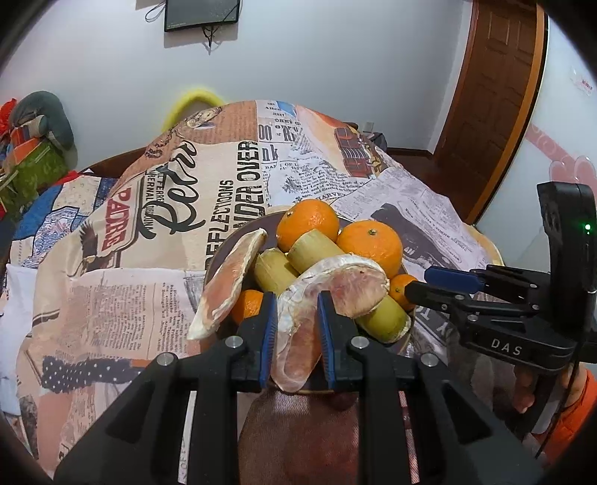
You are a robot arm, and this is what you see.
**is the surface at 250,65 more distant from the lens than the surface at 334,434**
Yep.

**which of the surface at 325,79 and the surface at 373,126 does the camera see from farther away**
I think the surface at 373,126.

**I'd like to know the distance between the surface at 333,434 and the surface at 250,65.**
Best guess: 59.1 in.

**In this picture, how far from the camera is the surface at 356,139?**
Roughly 20.4 in from the viewpoint.

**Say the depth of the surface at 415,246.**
Around 10.5 in.

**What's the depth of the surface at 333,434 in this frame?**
It's roughly 4.7 in from the lens.

